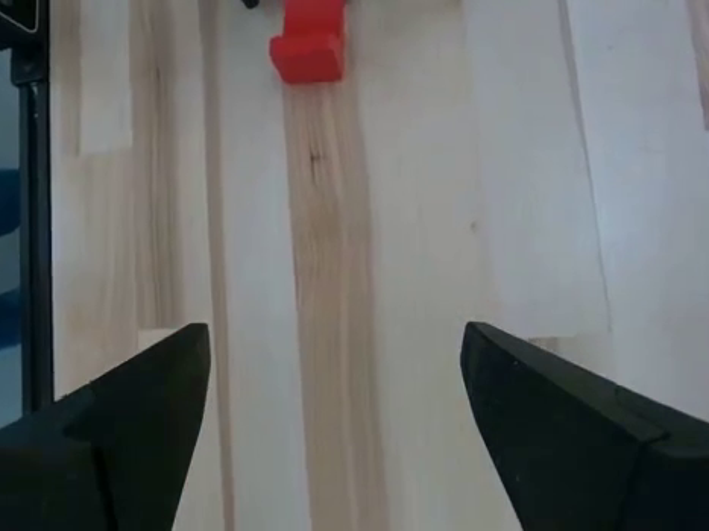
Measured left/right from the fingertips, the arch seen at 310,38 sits 0.1 inches left.
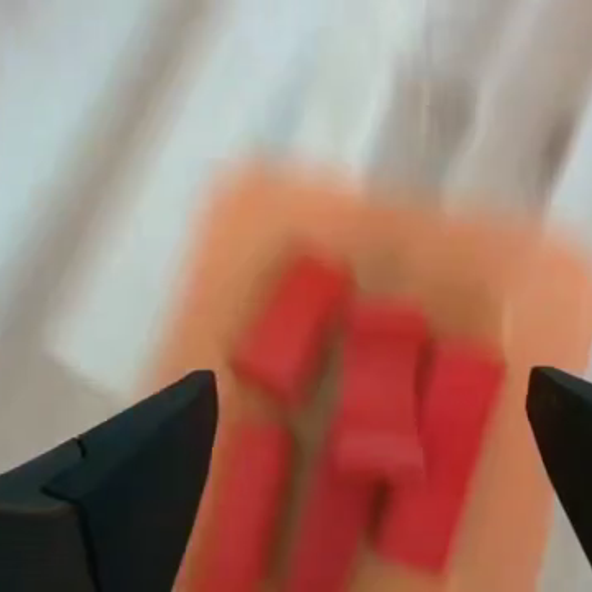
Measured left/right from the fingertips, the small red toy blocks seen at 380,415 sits 0.4 inches right.
